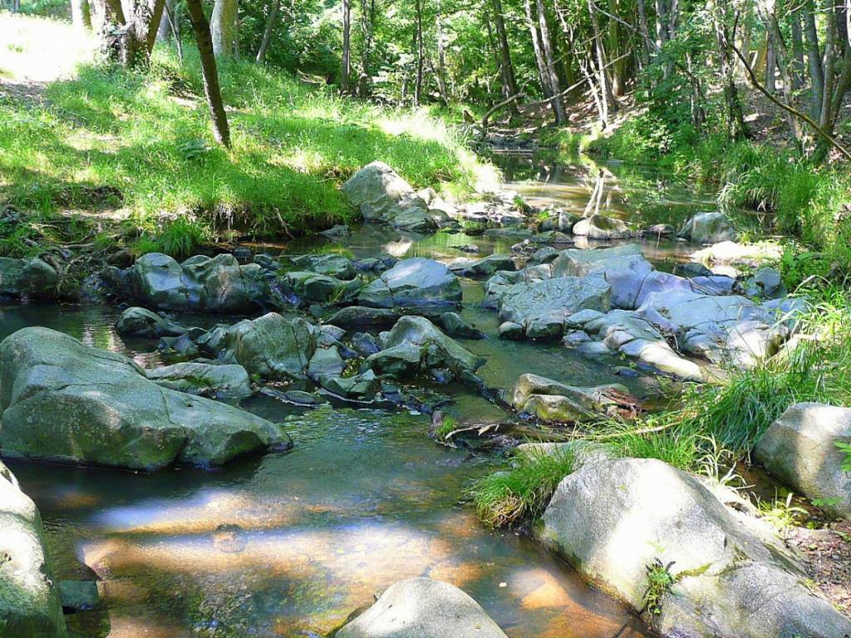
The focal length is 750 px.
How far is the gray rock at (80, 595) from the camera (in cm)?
299.2
